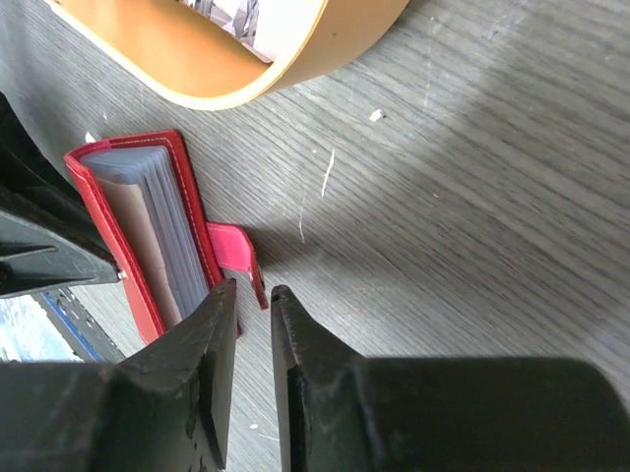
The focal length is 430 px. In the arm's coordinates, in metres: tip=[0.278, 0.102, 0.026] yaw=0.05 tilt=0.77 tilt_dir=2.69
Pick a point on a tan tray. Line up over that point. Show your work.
Tan tray: at (174, 49)
Going straight down, the gripper lands at: (288, 267)
Offset right in the image ≈ -0.015 m
Offset up in the image ≈ 0.078 m
Image right, in the arm's axes = (cos(yaw), sin(yaw)) = (cos(0.05), sin(0.05)) = (0.999, 0.050)
Image up, in the arm's axes = (-sin(yaw), cos(yaw)) = (-0.050, 0.999)
Move = offset right × image right + offset up × image up = -0.015 × (0.999, 0.050) + 0.078 × (-0.050, 0.999) = (-0.019, 0.077) m
Target = tip + move = (0.278, 0.102) + (-0.019, 0.077) = (0.259, 0.179) m
Distance to move = √((-0.019)² + 0.077²) = 0.079 m
Lined up to begin with (within 0.02 m)? 0.079 ≥ 0.02, so no
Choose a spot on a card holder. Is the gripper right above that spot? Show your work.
Card holder: at (223, 245)
Going straight down, the gripper lands at: (288, 267)
Offset right in the image ≈ -0.034 m
Offset up in the image ≈ -0.003 m
Image right, in the arm's axes = (cos(yaw), sin(yaw)) = (cos(0.05), sin(0.05)) = (0.999, 0.050)
Image up, in the arm's axes = (-sin(yaw), cos(yaw)) = (-0.050, 0.999)
Move = offset right × image right + offset up × image up = -0.034 × (0.999, 0.050) + (-0.003) × (-0.050, 0.999) = (-0.034, -0.005) m
Target = tip + move = (0.278, 0.102) + (-0.034, -0.005) = (0.244, 0.097) m
Distance to move = √((-0.034)² + (-0.005)²) = 0.034 m
Lined up (within 0.02 m)? 0.034 ≥ 0.02, so no
